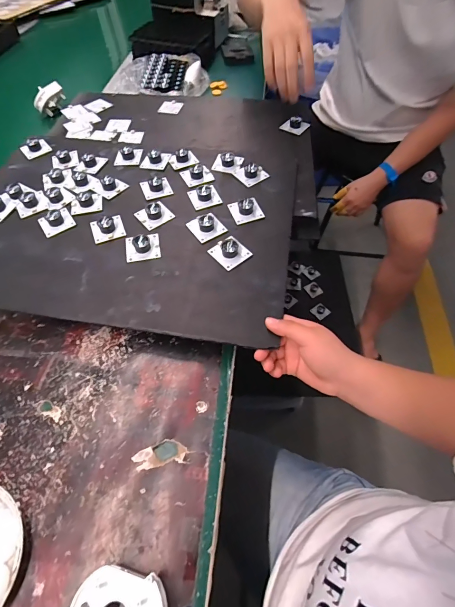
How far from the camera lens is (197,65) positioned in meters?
0.797

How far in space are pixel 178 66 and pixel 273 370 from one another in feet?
2.682

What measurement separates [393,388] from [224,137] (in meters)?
0.513

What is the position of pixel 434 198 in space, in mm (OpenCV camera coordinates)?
(570, -288, 917)

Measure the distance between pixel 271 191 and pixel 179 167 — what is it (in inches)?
6.25

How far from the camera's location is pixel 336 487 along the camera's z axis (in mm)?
482

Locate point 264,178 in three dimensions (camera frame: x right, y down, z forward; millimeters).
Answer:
(59, -198, 529)

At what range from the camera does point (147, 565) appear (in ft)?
0.942

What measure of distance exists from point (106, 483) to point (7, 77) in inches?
41.97

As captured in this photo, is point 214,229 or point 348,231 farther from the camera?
point 348,231

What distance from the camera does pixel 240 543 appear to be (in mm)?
502

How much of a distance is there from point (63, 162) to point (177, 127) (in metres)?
0.220

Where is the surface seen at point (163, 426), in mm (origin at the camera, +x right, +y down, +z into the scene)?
(-68, 130, 353)

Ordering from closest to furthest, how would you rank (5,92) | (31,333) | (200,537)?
(200,537)
(31,333)
(5,92)

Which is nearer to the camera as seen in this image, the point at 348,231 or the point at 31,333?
the point at 31,333

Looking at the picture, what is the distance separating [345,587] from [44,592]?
0.796 feet

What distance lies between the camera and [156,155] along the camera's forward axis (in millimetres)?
548

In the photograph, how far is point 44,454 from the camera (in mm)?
340

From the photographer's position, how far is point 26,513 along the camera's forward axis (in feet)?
1.014

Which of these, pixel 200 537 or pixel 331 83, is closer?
pixel 200 537

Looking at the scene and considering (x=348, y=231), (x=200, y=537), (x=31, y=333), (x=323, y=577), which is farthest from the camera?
(x=348, y=231)

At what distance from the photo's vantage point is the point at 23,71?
930mm

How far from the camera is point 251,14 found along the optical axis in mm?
649
